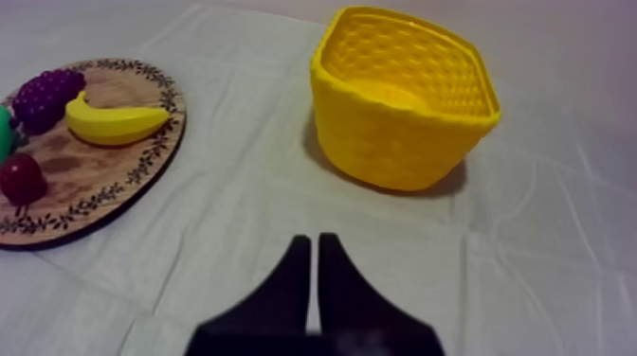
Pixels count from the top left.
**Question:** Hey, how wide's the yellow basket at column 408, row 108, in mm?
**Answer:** Roughly 157 millimetres

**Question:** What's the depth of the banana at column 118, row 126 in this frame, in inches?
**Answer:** Roughly 12.5 inches

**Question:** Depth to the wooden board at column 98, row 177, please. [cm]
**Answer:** Roughly 30.5 centimetres

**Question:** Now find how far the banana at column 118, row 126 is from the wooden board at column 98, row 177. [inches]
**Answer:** Roughly 2.1 inches

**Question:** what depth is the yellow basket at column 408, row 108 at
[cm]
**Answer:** Roughly 28.0 centimetres

